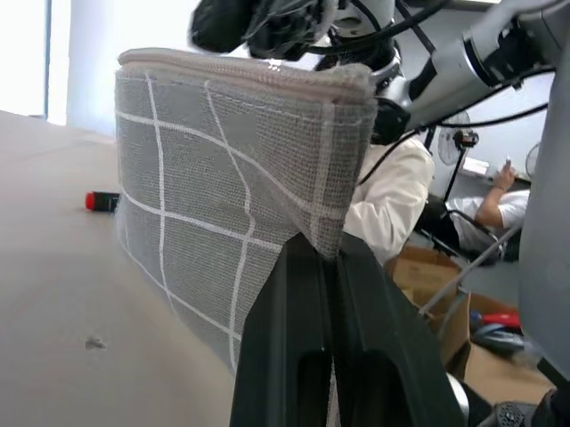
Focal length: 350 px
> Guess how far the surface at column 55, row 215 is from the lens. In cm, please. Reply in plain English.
Around 31 centimeters.
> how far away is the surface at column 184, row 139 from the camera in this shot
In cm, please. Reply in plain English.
It's about 13 centimeters away.
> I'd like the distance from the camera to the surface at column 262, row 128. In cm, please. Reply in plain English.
9 centimeters, roughly.
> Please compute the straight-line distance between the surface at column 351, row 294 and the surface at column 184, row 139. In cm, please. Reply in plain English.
Roughly 9 centimeters.
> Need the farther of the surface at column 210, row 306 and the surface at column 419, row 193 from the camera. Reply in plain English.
That's the surface at column 419, row 193.
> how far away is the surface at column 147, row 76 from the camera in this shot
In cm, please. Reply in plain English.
Around 13 centimeters.
